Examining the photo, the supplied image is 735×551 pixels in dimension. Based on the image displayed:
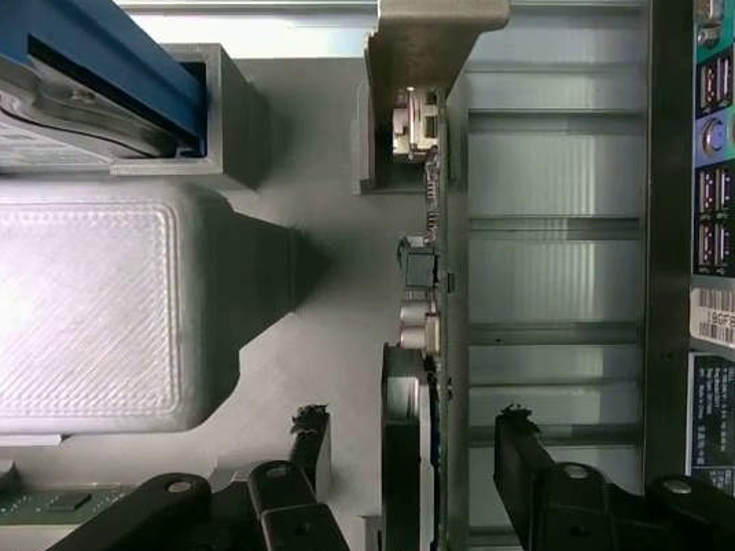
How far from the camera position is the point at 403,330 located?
131 mm

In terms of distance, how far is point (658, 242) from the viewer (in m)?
0.185

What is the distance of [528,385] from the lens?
20.4 centimetres

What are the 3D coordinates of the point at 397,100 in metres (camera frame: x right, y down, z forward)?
(0.007, -0.042, 0.128)

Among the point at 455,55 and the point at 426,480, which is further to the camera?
the point at 426,480

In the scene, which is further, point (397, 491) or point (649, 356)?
point (649, 356)

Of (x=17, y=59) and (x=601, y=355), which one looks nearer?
(x=17, y=59)

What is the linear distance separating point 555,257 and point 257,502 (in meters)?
0.147

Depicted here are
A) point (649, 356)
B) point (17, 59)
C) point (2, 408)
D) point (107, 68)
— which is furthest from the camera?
point (649, 356)

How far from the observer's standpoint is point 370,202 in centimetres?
19.7

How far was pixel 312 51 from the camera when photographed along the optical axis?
19.9 cm

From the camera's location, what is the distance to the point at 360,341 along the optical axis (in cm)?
20.0

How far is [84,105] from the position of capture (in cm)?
10.8

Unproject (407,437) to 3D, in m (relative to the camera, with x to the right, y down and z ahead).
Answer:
(0.009, 0.037, 0.124)

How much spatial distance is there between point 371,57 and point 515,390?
149 mm

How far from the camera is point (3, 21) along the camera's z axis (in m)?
0.076

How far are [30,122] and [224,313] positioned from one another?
78mm

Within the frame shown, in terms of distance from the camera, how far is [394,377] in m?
0.130

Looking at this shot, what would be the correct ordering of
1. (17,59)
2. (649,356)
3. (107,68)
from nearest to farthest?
(17,59), (107,68), (649,356)

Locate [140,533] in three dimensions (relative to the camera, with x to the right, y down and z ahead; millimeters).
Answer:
(-35, 40, 85)

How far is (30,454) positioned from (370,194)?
158 mm

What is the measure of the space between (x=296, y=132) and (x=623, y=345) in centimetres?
14.6

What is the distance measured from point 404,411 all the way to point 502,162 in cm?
11.2
